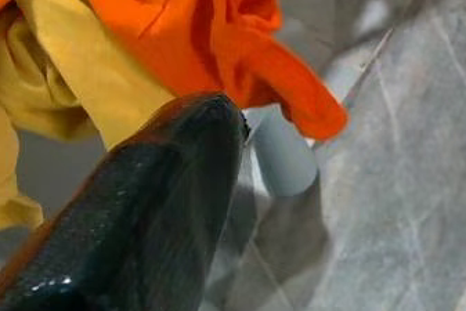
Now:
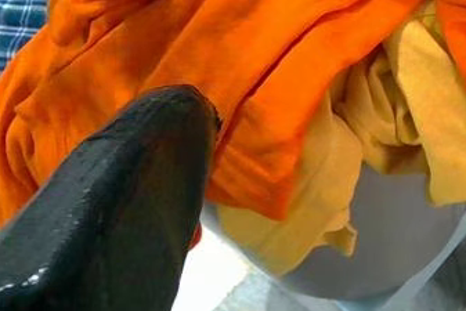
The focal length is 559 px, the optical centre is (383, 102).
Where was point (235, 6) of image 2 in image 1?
out of view
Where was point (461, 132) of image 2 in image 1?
[120, 85]
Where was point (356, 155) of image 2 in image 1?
[0, 125]
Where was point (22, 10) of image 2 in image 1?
out of view
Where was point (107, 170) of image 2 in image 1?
on the gripper
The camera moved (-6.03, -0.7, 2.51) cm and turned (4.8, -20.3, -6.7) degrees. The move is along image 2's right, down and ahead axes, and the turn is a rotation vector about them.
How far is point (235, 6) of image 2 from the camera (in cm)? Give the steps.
Same point in image 1: out of view, so can't triangulate
Depth ≈ 26.0 cm
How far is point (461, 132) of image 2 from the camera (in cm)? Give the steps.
Same point in image 1: (120, 85)
Lens distortion: small
Without the rotation = (120, 85) rotated by (-4.8, 20.3, 6.7) degrees = (336, 115)
Disparity in x = 336 − 461 = -125 px
Pixels from centre = 336 − 383 = -47 px
Depth = (focal length × move right − pixels from centre × move ahead) ÷ disparity = (559 × (-6.03) − (-47) × 2.51) ÷ (-125) = (-3370.77 − (-117.97)) ÷ (-125) = -3252.8 ÷ (-125) = 26.0 cm
